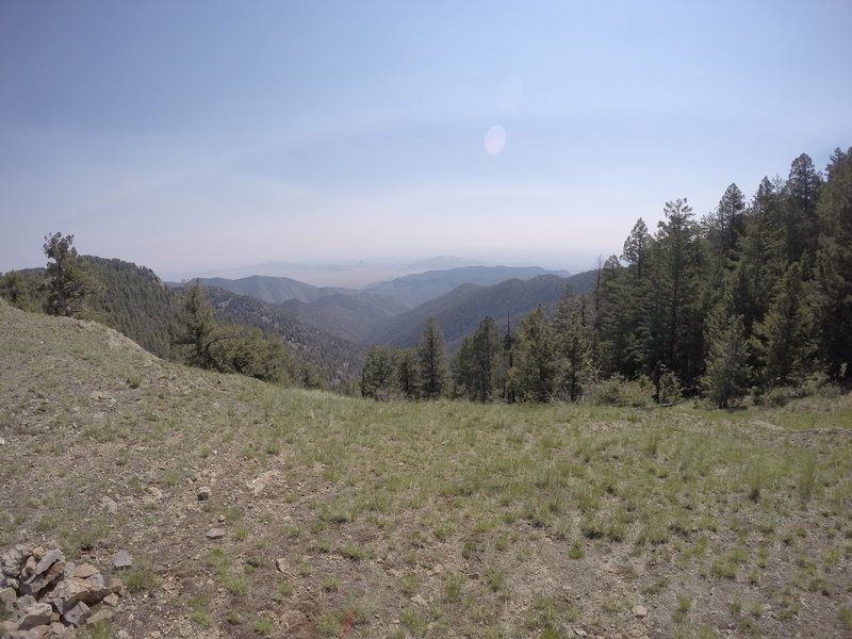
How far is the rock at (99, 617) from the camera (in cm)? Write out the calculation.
Edge pixels: (86, 622), (113, 612)
Physical size ≈ 37.8 cm
Size in pixels = √((113 - 86)² + (622 - 612)²) = 29 px
Focal length ≈ 410 px
Depth = focal length · physical size / size in pixels = 410 · 37.8 / 29 = 534.4 cm
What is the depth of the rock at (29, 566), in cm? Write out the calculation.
Edge pixels: (35, 557), (23, 581)
Physical size ≈ 37.4 cm
Size in pixels = √((35 - 23)² + (581 - 557)²) = 27 px
Depth = focal length · physical size / size in pixels = 410 · 37.4 / 27 = 567.9 cm
